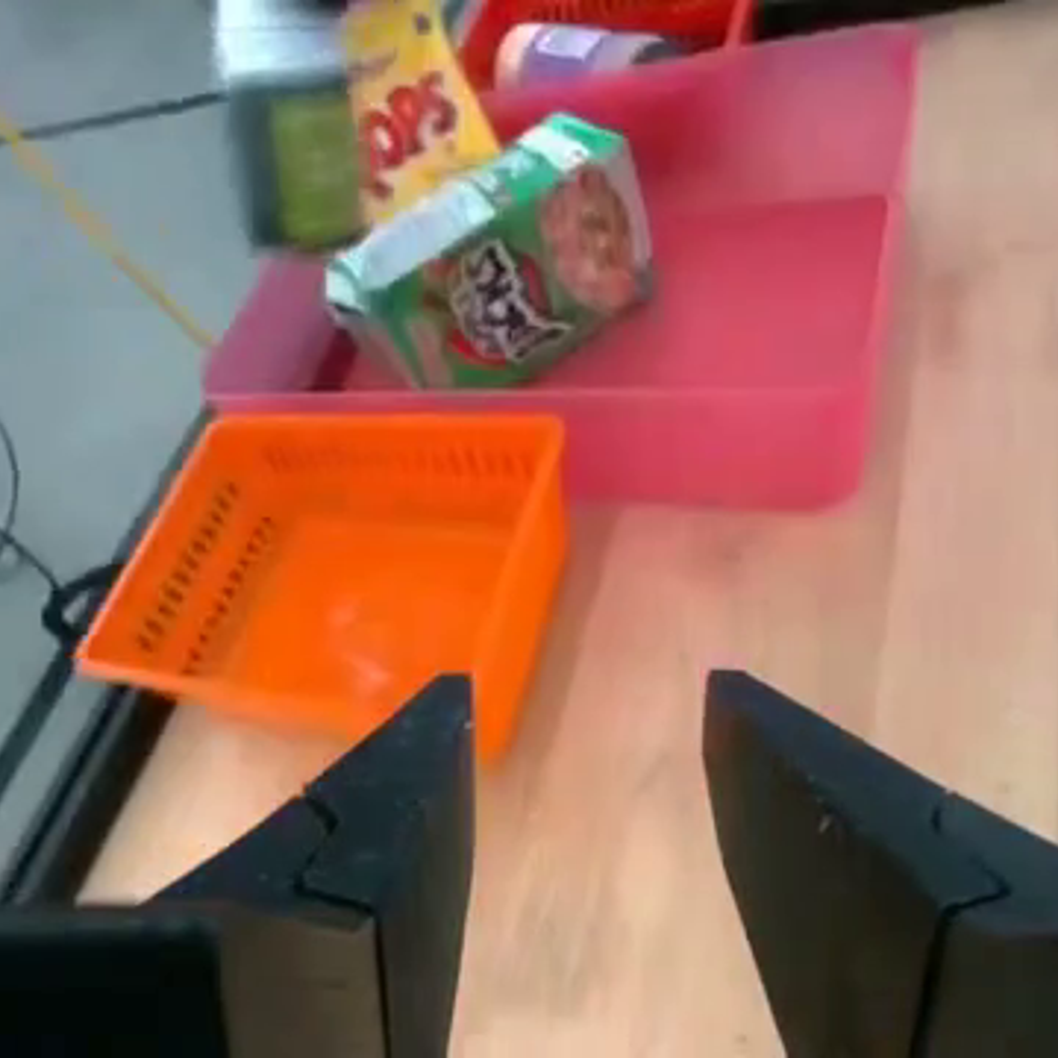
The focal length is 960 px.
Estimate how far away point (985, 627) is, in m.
0.277
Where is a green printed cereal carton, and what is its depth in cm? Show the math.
Location: (471, 292)
Opposite edges: (378, 354), (635, 183)
Size in the image = √((635 - 378)² + (354 - 183)²) = 309 px
Real size ≈ 11.9 cm
Distance = focal length × real size / size in the image = 960 × 11.9 / 309 = 37.0 cm
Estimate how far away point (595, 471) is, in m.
0.339
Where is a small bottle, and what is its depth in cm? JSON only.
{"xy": [551, 48], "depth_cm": 47.0}
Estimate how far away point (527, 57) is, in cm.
47.7
